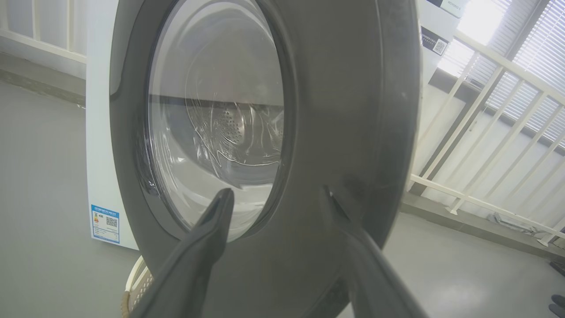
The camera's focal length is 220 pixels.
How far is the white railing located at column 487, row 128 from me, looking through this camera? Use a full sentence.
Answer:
The white railing located at column 487, row 128 lies at roughly 139.3 cm from the camera.
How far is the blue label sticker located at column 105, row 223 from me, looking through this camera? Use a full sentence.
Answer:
The blue label sticker located at column 105, row 223 lies at roughly 52.0 cm from the camera.
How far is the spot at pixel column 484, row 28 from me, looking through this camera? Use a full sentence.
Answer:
The spot at pixel column 484, row 28 lies at roughly 119.1 cm from the camera.
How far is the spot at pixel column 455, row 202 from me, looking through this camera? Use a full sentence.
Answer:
The spot at pixel column 455, row 202 lies at roughly 160.8 cm from the camera.
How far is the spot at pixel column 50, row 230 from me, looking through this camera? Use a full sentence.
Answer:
The spot at pixel column 50, row 230 lies at roughly 54.0 cm from the camera.
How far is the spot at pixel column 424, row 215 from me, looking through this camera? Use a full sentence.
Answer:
The spot at pixel column 424, row 215 lies at roughly 151.3 cm from the camera.
